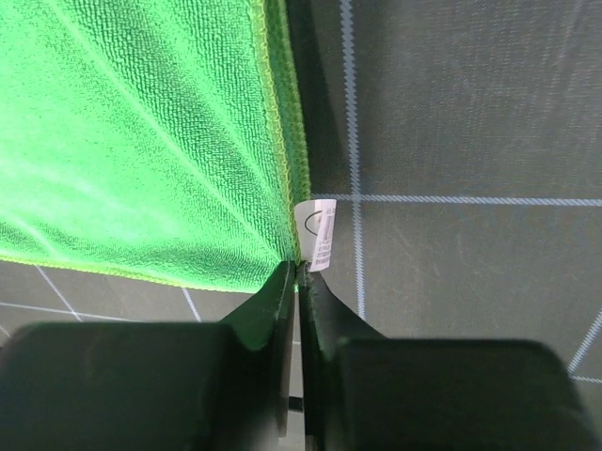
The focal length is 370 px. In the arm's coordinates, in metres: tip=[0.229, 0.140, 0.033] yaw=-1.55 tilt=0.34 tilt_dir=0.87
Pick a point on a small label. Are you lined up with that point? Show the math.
Small label: at (314, 215)
Where the gripper would land: (309, 233)
Error right in the picture ≈ 0.008 m
Error up in the picture ≈ 0.027 m
Picture right, in the arm's axes = (cos(yaw), sin(yaw)) = (cos(-1.55), sin(-1.55)) = (0.021, -1.000)
Picture up, in the arm's axes = (-sin(yaw), cos(yaw)) = (1.000, 0.021)
Move = error right * picture right + error up * picture up = 0.008 * (0.021, -1.000) + 0.027 * (1.000, 0.021) = (0.027, -0.007) m
New position = tip + move = (0.229, 0.140) + (0.027, -0.007) = (0.256, 0.133) m
Length of the move = sqrt(0.027^2 + (-0.007)^2) = 0.028 m
Lined up (within 0.02 m)? 0.028 >= 0.02, so no
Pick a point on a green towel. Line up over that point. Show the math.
Green towel: at (153, 157)
Where the gripper would land: (309, 233)
Error right in the picture ≈ -0.056 m
Error up in the picture ≈ 0.041 m
Picture right, in the arm's axes = (cos(yaw), sin(yaw)) = (cos(-1.55), sin(-1.55)) = (0.021, -1.000)
Picture up, in the arm's axes = (-sin(yaw), cos(yaw)) = (1.000, 0.021)
Move = error right * picture right + error up * picture up = -0.056 * (0.021, -1.000) + 0.041 * (1.000, 0.021) = (0.040, 0.057) m
New position = tip + move = (0.229, 0.140) + (0.040, 0.057) = (0.269, 0.197) m
Length of the move = sqrt(0.040^2 + 0.057^2) = 0.070 m
Lined up to begin with (within 0.02 m)? 0.070 >= 0.02, so no
